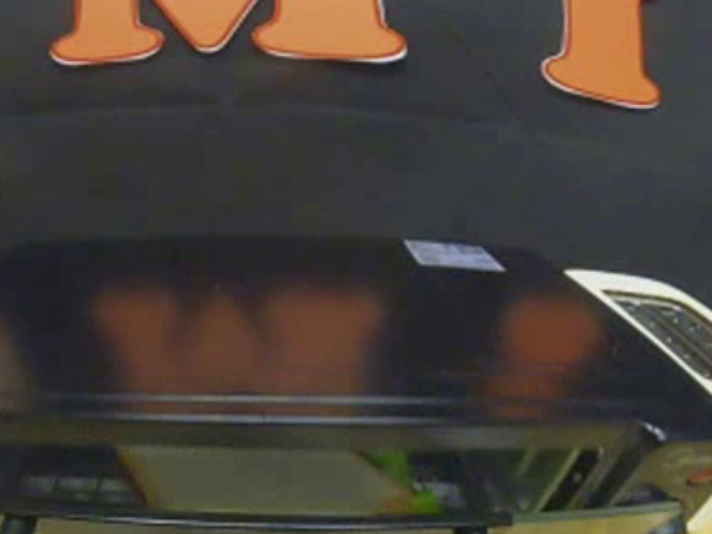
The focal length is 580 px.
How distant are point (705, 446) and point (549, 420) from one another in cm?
7.1

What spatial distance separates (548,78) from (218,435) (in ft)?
2.08

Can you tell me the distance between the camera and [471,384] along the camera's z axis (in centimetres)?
20.4

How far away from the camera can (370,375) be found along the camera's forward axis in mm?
202

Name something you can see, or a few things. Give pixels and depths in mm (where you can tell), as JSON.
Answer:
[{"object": "white appliance", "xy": [703, 346]}, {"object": "toaster oven", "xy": [259, 364], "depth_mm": 201}]

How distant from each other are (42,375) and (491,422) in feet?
0.51

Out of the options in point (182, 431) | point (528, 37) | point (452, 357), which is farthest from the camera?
point (528, 37)

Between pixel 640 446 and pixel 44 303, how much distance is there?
10.44 inches

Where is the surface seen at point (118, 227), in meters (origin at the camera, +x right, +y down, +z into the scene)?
(-0.276, -0.064, 0.658)

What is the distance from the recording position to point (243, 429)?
6.56 inches

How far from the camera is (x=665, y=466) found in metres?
0.18

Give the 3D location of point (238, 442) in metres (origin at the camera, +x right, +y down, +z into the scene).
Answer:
(-0.035, 0.061, 0.168)

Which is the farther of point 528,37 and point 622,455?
point 528,37

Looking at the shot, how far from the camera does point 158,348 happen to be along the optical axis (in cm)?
20.8

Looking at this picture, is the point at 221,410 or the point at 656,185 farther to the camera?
the point at 656,185

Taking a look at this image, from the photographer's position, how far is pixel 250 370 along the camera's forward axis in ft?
0.65

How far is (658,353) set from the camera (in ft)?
0.83

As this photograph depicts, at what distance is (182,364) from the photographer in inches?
7.72
